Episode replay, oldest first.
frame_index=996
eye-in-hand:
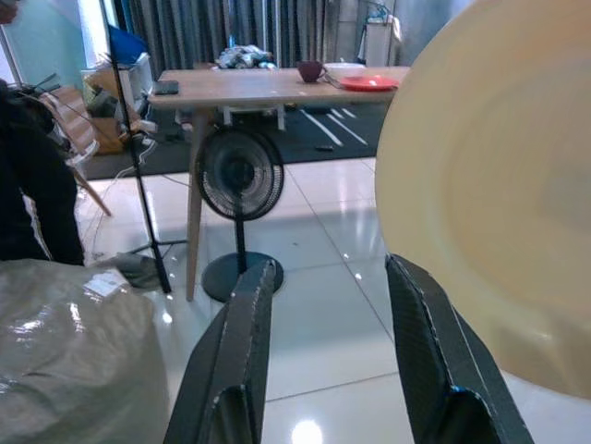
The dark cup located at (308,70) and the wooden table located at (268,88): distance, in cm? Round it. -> Looks like 19 centimeters.
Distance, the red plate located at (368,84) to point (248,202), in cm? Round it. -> 50 centimeters or so.
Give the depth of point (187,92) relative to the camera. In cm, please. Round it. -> Depth: 105 centimeters.
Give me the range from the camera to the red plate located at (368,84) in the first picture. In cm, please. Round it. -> It's 111 centimeters away.
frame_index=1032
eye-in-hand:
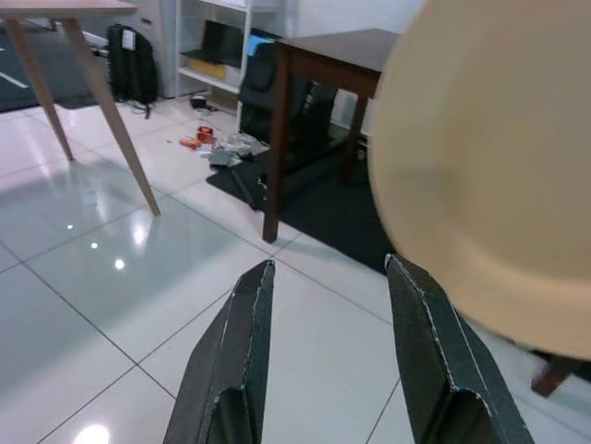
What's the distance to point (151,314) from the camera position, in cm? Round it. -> 100 centimeters, roughly.
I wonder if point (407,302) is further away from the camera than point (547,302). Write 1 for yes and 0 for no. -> 0
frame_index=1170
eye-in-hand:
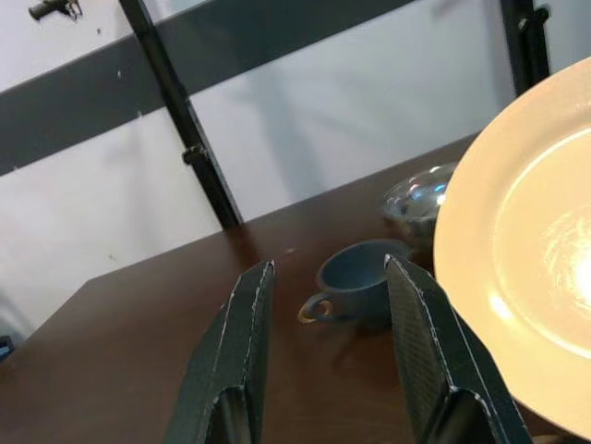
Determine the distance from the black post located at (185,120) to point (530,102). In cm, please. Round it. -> Best guess: 73 centimeters.
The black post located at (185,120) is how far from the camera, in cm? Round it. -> 82 centimeters from the camera.
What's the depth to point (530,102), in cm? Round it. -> The depth is 22 centimeters.
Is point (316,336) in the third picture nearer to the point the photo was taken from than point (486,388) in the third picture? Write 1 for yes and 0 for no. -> 0
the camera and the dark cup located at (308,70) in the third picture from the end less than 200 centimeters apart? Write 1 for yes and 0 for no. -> 1
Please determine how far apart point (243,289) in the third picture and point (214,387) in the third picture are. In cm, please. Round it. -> Roughly 3 centimeters.
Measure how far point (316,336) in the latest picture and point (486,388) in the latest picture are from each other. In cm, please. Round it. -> Straight line: 36 centimeters.
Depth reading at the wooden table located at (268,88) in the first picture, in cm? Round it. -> Close to 112 centimeters.
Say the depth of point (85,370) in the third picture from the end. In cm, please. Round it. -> Depth: 66 centimeters.
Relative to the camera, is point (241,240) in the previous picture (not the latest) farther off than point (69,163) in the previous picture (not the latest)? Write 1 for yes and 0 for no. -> 0
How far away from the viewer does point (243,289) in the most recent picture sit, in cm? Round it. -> Approximately 9 centimeters.
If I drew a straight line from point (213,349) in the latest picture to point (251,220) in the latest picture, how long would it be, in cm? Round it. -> It comes to 82 centimeters.
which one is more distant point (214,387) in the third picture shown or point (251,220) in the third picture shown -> Point (251,220) in the third picture shown, I'd say.
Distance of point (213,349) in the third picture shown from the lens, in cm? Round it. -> Maybe 7 centimeters.
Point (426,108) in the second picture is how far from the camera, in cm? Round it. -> Maybe 20 centimeters.
